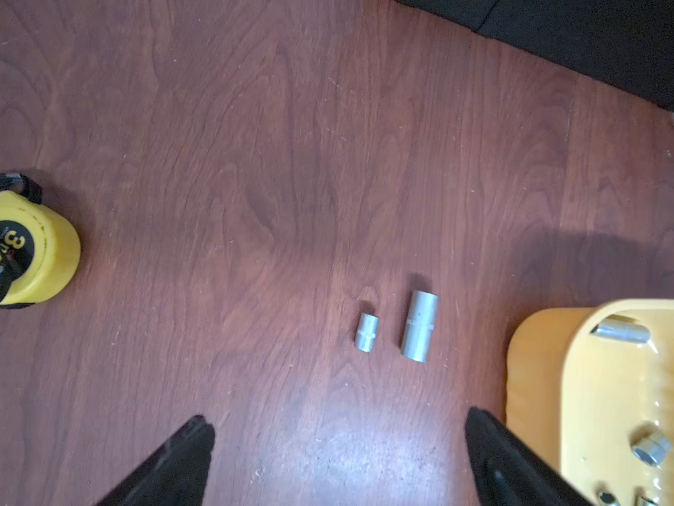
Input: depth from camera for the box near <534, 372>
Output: 7.2 in.
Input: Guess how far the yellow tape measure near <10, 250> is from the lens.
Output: 6.5 in.
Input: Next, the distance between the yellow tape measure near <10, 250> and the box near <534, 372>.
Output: 12.9 in.
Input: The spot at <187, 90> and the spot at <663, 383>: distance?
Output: 17.2 in.
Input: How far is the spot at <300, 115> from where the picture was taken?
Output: 8.6 in.
